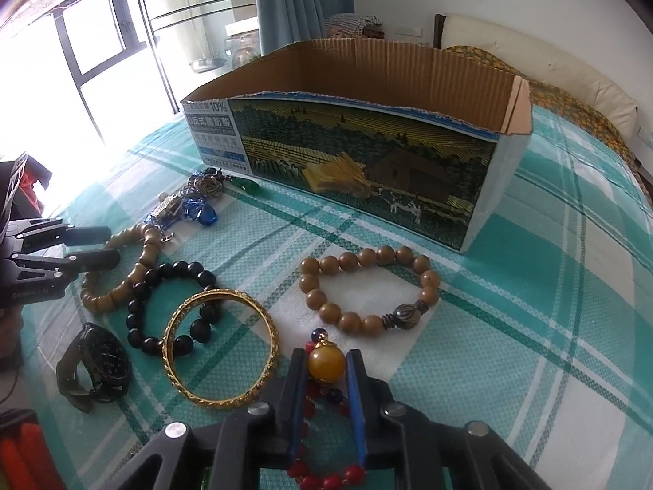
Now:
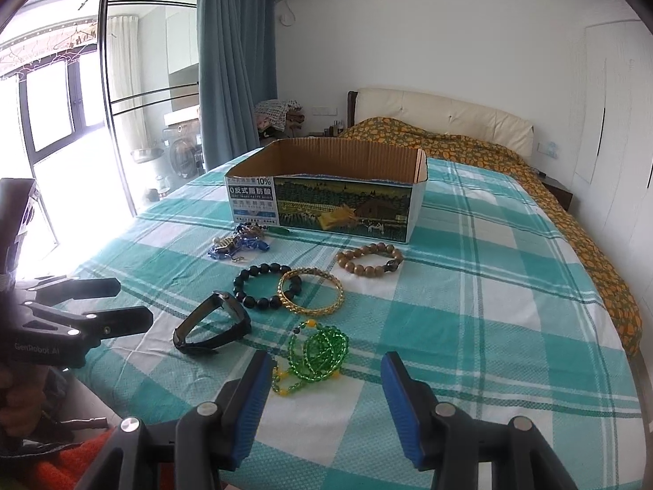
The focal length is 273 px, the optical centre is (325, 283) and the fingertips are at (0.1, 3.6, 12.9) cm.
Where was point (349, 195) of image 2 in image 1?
[352, 135]
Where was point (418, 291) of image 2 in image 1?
[440, 395]
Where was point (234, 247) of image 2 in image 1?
[172, 215]
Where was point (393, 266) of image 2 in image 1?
[408, 317]
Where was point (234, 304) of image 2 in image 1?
[92, 360]
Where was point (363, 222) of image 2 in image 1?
[381, 193]
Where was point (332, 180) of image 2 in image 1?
[321, 102]
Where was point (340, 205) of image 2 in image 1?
[337, 154]
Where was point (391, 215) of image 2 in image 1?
[439, 193]
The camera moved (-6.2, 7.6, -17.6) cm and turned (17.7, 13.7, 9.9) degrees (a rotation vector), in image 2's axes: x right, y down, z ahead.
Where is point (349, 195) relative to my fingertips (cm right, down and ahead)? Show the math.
In image 1: (352, 135)
Lens distortion: noticeable, but triangulation still works here
Without the rotation = (352, 135) rotated by (-17.7, -13.7, -9.9) degrees = (270, 233)
Shift in x = 270 - 349 = -79 px
Pixels from centre = 270 - 325 = -55 px
Depth = (focal length * move right - pixels from centre * move ahead) / shift = (273 * (-6.2) - (-55) * (-17.6)) / (-79) = (-1692.6 - 968) / (-79) = -2660.6 / (-79) = 33.7 cm
Right of the camera: about 3.2 cm
Down from the camera: about -11.4 cm
From the fingertips = (right, down, depth) - fingertips = (3.2, -11.4, 33.7) - (0.1, 3.6, 12.9) = (3.1, -15.0, 20.8) cm
Would closing now pinch that exact spot? no
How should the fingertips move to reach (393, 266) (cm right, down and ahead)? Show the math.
In image 1: (408, 317)
Lens distortion: small
Without the rotation = (408, 317) rotated by (-17.7, -13.7, -9.9) degrees = (356, 395)
Shift in y = 395 - 266 = 129 px
Pixels from centre = 395 - 283 = 112 px
Depth = (focal length * move down - pixels from centre * move ahead) / shift = (273 * 7.6 - 112 * (-17.6)) / 129 = (2074.8 - (-1971.2)) / 129 = 4046 / 129 = 31.4 cm
Right of the camera: about 8.0 cm
Down from the camera: about -2.1 cm
From the fingertips = (right, down, depth) - fingertips = (8.0, -2.1, 31.4) - (0.1, 3.6, 12.9) = (7.9, -5.7, 18.5) cm
Would closing now pinch that exact spot? no
